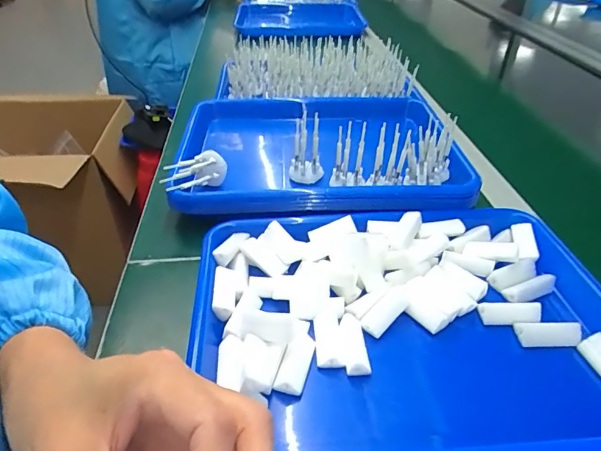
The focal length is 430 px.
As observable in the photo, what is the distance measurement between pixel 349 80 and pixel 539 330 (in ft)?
1.69

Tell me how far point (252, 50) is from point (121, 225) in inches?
23.28

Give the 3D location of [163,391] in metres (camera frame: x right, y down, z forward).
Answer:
(-0.056, 0.068, 0.178)

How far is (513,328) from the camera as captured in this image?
1.141ft

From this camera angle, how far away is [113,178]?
1137mm

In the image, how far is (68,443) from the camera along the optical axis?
6.97 inches

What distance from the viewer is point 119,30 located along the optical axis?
4.385ft

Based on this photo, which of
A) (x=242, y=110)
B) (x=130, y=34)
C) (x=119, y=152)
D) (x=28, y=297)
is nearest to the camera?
(x=28, y=297)

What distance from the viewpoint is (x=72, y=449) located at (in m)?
0.17

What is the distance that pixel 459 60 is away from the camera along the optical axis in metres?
2.32

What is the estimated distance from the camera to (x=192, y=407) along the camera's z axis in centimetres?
17.0

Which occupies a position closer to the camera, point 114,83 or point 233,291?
point 233,291

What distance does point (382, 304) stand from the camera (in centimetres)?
35.8

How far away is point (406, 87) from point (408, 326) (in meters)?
0.50

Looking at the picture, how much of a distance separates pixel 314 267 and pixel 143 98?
1239 millimetres

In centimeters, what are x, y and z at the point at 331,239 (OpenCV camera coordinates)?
(2.9, 1.3, 39.9)

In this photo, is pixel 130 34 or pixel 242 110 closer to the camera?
pixel 242 110

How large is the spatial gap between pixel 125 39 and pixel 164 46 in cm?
11.7

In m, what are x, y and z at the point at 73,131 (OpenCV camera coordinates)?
(-0.591, -0.243, 1.131)

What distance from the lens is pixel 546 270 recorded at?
15.39 inches

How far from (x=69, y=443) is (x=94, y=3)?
4.961 feet

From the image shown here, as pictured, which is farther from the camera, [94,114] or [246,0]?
[246,0]

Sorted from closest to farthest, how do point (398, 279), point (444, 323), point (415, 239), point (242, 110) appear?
point (444, 323) → point (398, 279) → point (415, 239) → point (242, 110)
